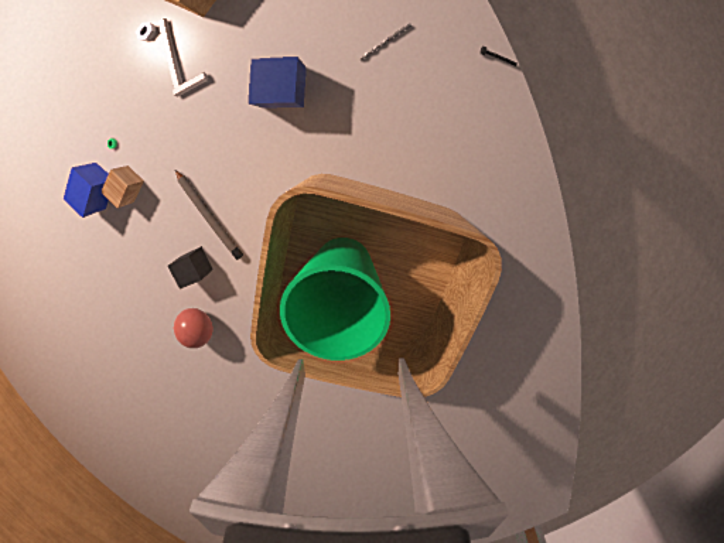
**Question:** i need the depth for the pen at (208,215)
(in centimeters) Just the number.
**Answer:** 24.6

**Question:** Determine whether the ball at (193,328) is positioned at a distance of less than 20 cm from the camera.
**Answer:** Nope.

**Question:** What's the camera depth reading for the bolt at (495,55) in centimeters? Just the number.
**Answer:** 19.4

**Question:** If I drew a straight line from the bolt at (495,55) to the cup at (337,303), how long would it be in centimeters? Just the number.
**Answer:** 23.7

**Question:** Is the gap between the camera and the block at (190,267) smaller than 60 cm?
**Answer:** Yep.

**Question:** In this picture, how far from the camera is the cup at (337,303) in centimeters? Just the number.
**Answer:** 25.0

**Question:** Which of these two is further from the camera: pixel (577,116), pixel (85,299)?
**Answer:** pixel (577,116)

